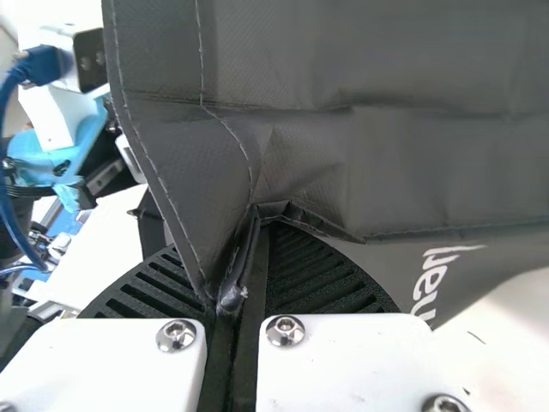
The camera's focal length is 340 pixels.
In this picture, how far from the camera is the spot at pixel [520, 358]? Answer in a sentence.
From the lens, the spot at pixel [520, 358] is about 33.9 cm away.
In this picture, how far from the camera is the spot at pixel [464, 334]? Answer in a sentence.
From the lens, the spot at pixel [464, 334] is about 38.8 cm away.
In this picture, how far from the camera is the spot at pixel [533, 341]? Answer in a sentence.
From the lens, the spot at pixel [533, 341] is about 33.7 cm away.
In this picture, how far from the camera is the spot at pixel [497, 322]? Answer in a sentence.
From the lens, the spot at pixel [497, 322] is about 36.9 cm away.
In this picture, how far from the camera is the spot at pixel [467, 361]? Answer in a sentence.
From the lens, the spot at pixel [467, 361] is about 37.1 cm away.
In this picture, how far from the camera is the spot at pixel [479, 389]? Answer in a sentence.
From the lens, the spot at pixel [479, 389] is about 35.1 cm away.
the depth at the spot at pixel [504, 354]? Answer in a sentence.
The spot at pixel [504, 354] sits 35.0 cm from the camera.
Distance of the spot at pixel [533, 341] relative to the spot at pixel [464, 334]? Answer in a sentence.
distance from the spot at pixel [464, 334] to the spot at pixel [533, 341] is roughly 6.7 cm
